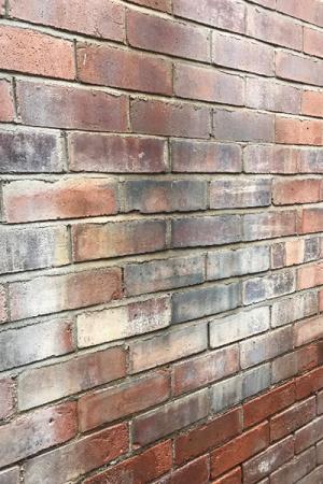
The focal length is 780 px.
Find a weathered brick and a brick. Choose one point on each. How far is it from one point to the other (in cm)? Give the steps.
Weathered brick: pixel (58, 199), depth ~ 130.1 cm
Brick: pixel (64, 292), depth ~ 131.7 cm
Difference in the image plane ~ 15.5 cm
Depth difference = 131.7 - 130.1 = 1.6 cm
Total distance = sqrt(difference in the image plane**2 + depth difference**2) = sqrt(15.5**2 + 1.6**2) = 15.6 cm
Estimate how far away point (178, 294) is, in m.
1.491
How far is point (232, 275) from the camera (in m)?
1.594
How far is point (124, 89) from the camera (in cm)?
137.1
